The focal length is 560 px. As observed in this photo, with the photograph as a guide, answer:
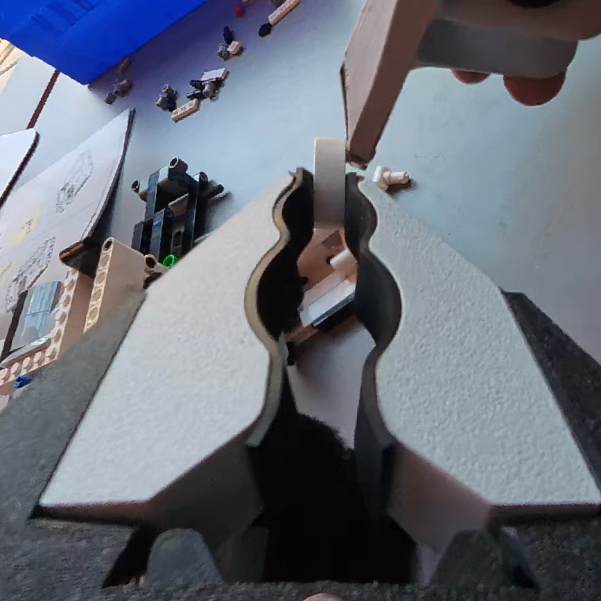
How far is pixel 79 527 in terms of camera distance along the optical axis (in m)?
0.07

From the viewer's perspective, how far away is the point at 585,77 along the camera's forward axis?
0.20 meters

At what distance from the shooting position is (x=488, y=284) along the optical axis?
3.82 inches

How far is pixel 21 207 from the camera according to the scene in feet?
1.66

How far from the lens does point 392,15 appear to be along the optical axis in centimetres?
12.1

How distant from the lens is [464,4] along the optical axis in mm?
124

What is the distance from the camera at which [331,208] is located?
135 mm

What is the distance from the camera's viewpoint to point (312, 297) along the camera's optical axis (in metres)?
0.23

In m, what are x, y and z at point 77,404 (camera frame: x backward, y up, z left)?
(-0.080, -0.013, 0.030)

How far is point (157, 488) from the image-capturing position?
69mm
